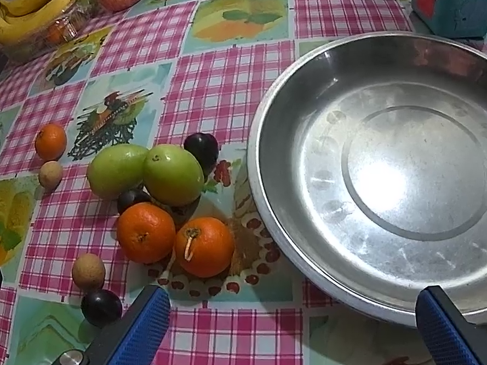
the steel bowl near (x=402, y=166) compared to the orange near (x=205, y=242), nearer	the orange
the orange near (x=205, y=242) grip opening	3 centimeters
